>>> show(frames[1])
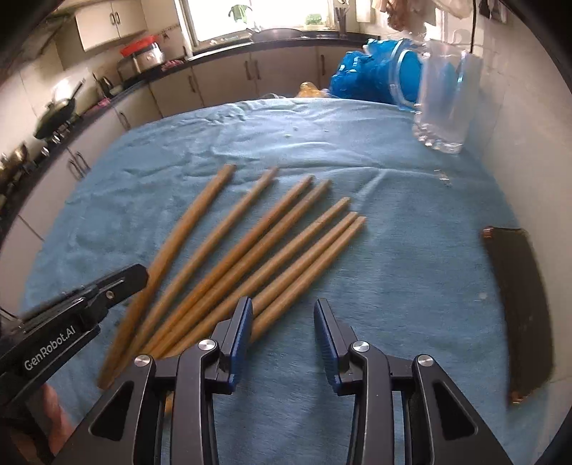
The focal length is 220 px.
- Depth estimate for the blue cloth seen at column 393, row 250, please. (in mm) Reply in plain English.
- I'd say 145 mm.
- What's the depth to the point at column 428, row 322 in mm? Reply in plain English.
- 114 mm.
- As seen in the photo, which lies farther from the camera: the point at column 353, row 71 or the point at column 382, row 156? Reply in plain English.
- That would be the point at column 353, row 71.
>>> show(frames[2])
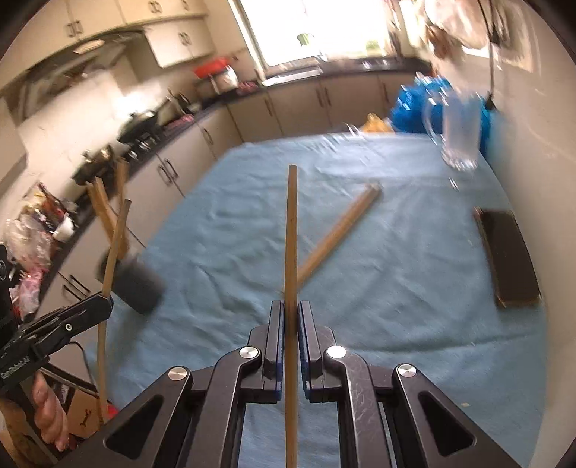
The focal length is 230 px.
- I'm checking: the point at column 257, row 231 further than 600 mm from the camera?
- nope
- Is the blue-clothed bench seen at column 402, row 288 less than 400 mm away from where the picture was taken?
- yep
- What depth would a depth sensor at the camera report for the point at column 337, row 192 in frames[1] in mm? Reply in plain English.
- Depth: 181 mm.
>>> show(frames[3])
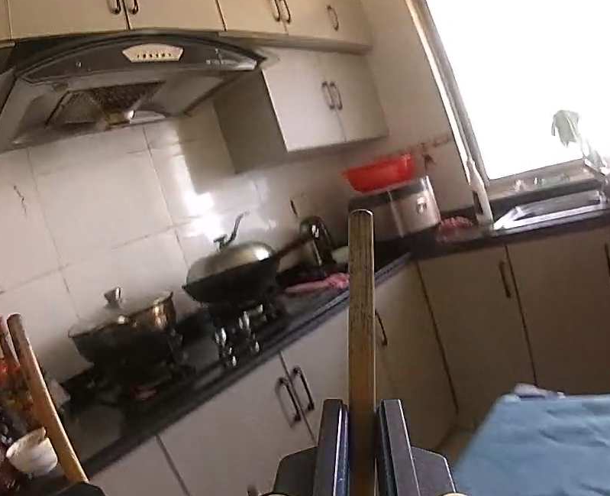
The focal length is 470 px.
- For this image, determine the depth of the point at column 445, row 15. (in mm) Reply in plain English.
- Approximately 1979 mm.
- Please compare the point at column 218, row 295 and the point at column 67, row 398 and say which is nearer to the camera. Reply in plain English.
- The point at column 67, row 398 is nearer.
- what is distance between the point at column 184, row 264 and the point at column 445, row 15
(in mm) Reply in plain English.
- Somewhere around 1627 mm.
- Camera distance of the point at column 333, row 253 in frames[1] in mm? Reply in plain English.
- Its depth is about 146 mm.
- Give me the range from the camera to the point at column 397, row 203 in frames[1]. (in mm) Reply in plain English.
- 169 mm or so.
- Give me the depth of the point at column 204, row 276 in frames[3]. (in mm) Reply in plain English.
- 1326 mm or so.
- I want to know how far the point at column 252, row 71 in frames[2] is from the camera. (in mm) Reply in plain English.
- Its depth is about 1701 mm.
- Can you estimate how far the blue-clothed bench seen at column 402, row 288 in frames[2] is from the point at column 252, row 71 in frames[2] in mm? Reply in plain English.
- Looks like 2188 mm.
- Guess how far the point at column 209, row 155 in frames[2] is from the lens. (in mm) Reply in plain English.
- Depth: 1403 mm.
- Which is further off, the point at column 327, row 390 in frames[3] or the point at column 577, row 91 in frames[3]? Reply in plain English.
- The point at column 577, row 91 in frames[3] sits farther back.
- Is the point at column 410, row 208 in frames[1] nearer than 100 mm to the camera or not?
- nope
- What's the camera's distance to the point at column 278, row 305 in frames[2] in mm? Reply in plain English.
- The depth is 112 mm.
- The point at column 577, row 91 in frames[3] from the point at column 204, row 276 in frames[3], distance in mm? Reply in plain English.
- Somewhere around 1656 mm.
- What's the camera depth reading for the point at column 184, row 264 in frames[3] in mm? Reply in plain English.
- It's roughly 1625 mm from the lens.
